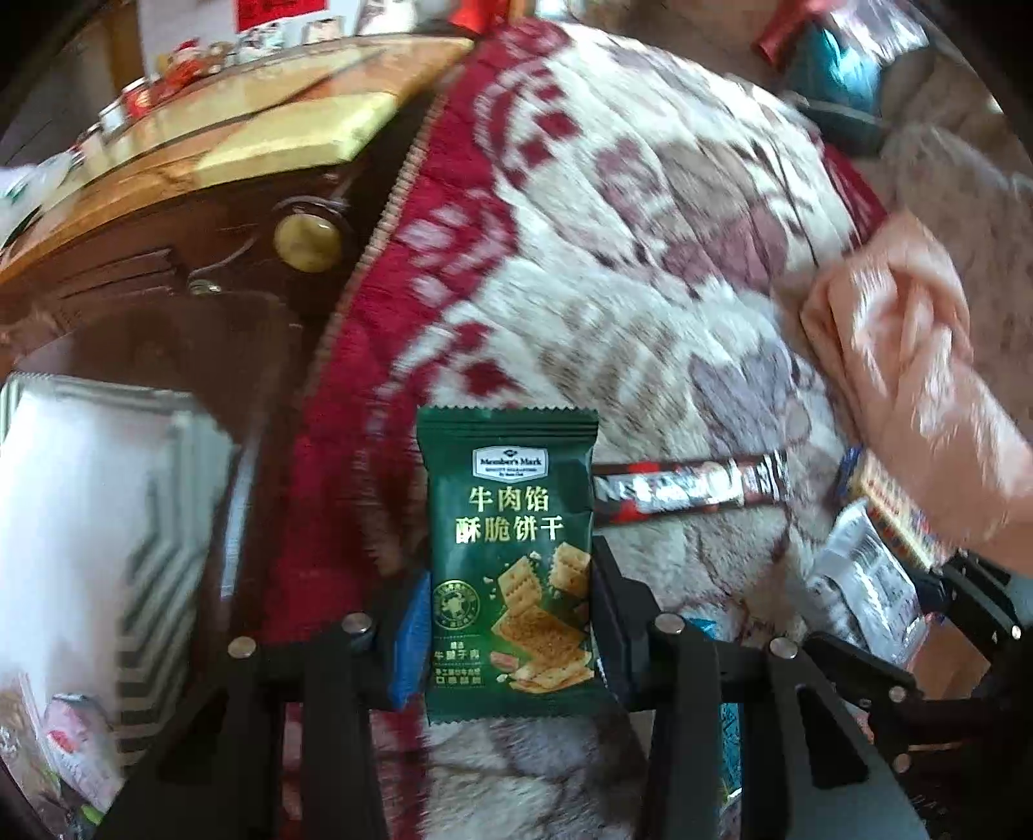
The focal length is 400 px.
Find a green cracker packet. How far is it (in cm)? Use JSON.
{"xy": [511, 556], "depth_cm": 10.3}
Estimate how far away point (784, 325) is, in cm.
24.7
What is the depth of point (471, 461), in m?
0.107
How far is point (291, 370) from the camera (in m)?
0.157
